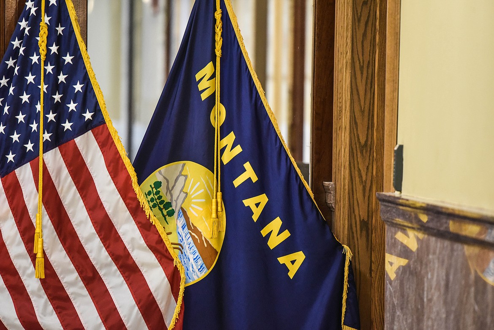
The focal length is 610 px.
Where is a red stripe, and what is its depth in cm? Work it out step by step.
Pixel: (136, 206)
Edges: (96, 128), (177, 300)
Size in the image = √((177 − 96)² + (300 − 128)²) = 190 px
Real size ≈ 68.4 cm
Depth = focal length × real size ÷ size in the image = 610 × 68.4 ÷ 190 = 219.6 cm
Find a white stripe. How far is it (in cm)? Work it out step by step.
Pixel: (127, 225)
Edges: (81, 137), (173, 316)
Size in the image = √((173 − 81)² + (316 − 137)²) = 201 px
Real size ≈ 72.3 cm
Depth = focal length × real size ÷ size in the image = 610 × 72.3 ÷ 201 = 219.4 cm
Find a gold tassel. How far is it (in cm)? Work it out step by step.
Pixel: (40, 260)
Edges: (39, 278), (40, 237)
Size in the image = √((40 − 39)² + (278 − 237)²) = 41 px
Real size ≈ 14.1 cm
Depth = focal length × real size ÷ size in the image = 610 × 14.1 ÷ 41 = 209.8 cm
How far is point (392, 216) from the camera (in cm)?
153.3
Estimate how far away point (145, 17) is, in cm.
232.5
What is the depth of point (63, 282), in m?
2.163
